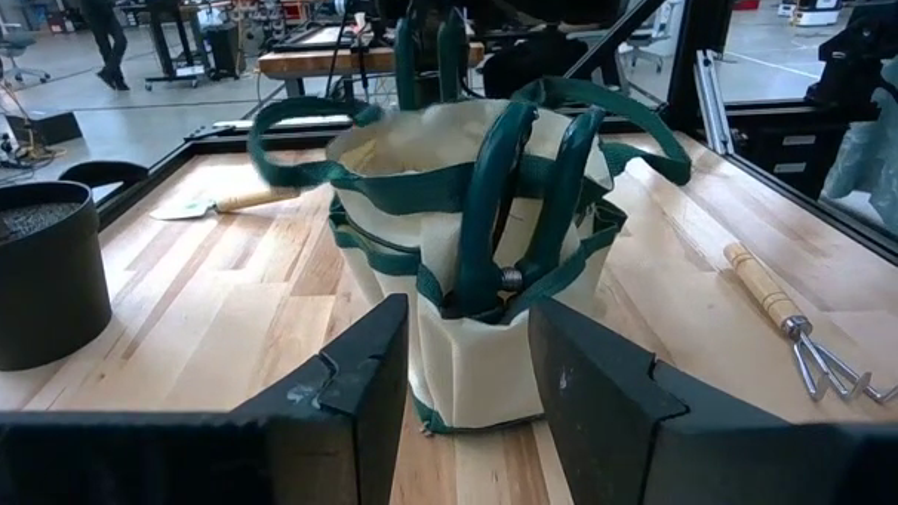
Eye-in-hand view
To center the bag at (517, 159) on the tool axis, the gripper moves 2.5 cm right and 2.2 cm up.
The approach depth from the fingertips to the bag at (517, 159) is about 9.3 cm.
